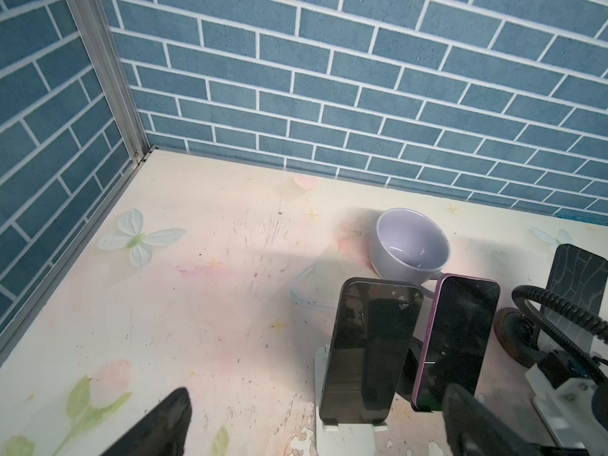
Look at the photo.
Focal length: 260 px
Which of the lilac cup @ <409, 244> or the purple-edged phone @ <456, 339> could a straight wire from the camera reach only using the longer length?
the lilac cup
First claim: the purple-edged phone @ <456, 339> is closer to the camera than the lilac cup @ <409, 244>. Second claim: the lilac cup @ <409, 244> is closer to the camera than the purple-edged phone @ <456, 339>. Which should be rejected, the first claim or the second claim?
the second claim
